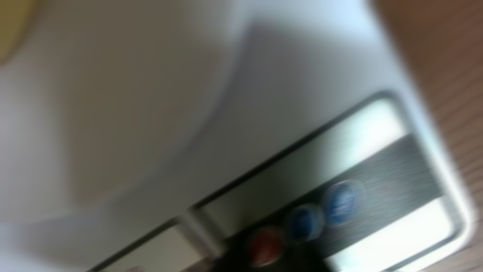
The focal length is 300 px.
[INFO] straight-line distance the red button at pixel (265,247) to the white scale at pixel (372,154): 4.5 centimetres
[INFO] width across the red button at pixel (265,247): 1.0 centimetres
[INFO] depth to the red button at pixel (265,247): 9.5 centimetres
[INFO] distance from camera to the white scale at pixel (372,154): 8.7 centimetres
